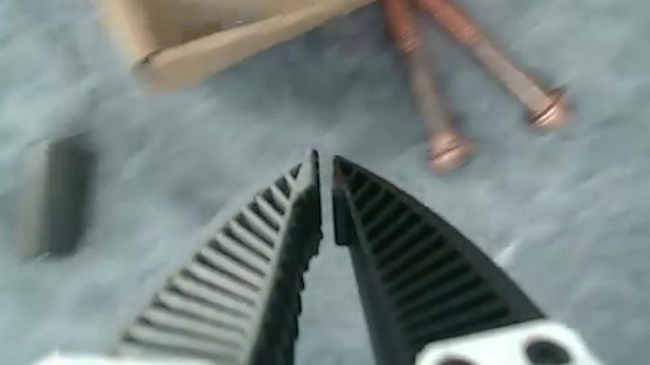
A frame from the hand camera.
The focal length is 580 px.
<question>wondering how long the loose black sleeve is</question>
<answer>Roughly 35 millimeters at its longest.</answer>
<question>how wide is the loose black sleeve, more than 40 millimeters?</question>
<answer>No.</answer>
<question>Distance from the loose black sleeve at x=55, y=195 to the bolts at x=421, y=93?</question>
<answer>About 119 millimeters.</answer>
